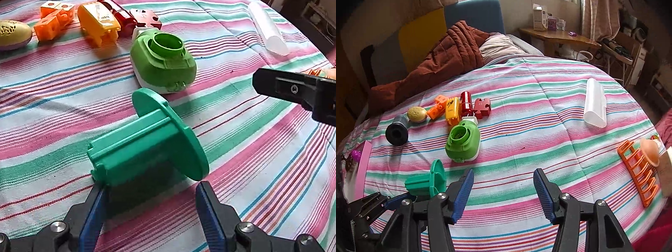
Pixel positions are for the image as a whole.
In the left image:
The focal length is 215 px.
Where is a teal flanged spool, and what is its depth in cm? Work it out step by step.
Position in the image: (146, 142)
Edges: (95, 139), (194, 133)
Apparent size = √((194 − 95)² + (139 − 133)²) = 99 px
Real size ≈ 5.6 cm
Depth = focal length × real size / apparent size = 215 × 5.6 / 99 = 12.2 cm
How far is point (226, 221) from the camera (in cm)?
8.2
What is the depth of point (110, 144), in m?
0.113
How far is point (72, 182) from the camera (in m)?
0.128
